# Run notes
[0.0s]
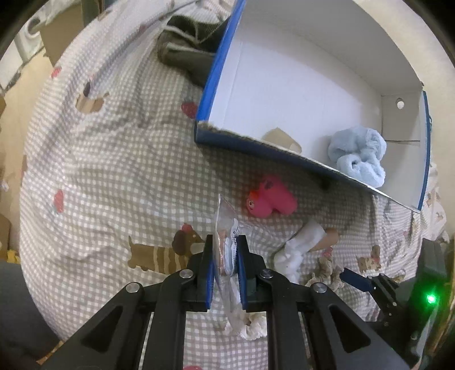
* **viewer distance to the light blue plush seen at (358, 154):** 16.8 centimeters
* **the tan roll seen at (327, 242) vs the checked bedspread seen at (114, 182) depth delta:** 4.9 centimeters
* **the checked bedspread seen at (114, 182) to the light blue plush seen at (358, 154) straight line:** 27.4 centimeters
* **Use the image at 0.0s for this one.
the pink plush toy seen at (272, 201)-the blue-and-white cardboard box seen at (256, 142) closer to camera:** the blue-and-white cardboard box
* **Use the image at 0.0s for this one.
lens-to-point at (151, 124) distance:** 17.2 centimeters
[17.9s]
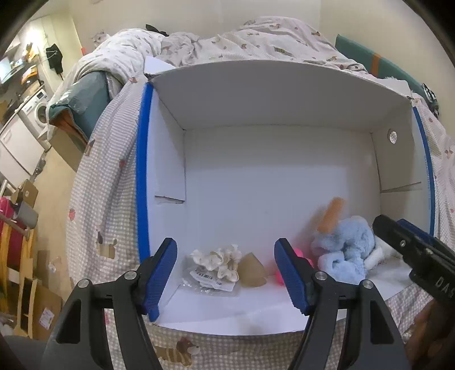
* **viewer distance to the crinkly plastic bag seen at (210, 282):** 18.6 centimeters
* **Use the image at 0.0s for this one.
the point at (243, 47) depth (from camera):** 16.5 centimeters
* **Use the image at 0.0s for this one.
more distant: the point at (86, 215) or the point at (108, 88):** the point at (108, 88)
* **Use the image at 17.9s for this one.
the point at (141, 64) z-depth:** 47.2 centimeters
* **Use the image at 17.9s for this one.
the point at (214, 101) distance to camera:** 18.0 centimeters
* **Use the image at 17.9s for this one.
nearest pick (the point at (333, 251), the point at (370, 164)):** the point at (333, 251)
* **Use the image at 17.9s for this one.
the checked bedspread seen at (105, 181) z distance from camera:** 26.8 centimeters
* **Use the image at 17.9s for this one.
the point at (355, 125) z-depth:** 20.6 centimeters
